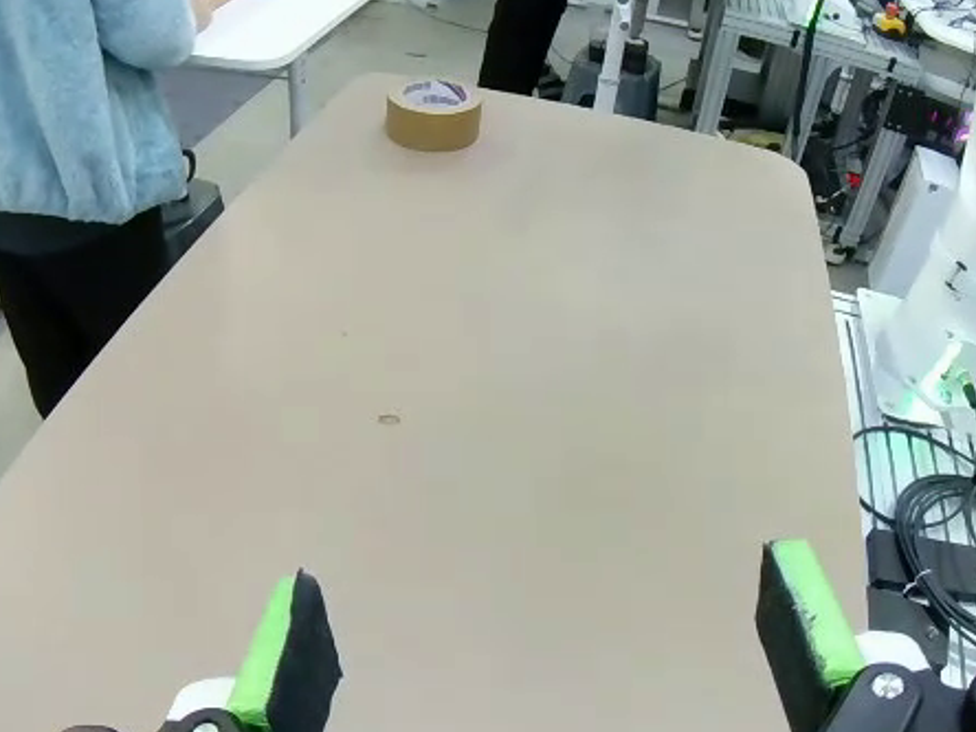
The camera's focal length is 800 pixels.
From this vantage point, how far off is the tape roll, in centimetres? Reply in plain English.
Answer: In this image, the depth of the tape roll is roughly 81.7 cm.
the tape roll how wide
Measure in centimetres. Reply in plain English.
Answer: The span of the tape roll from edge to edge is 10.6 cm.
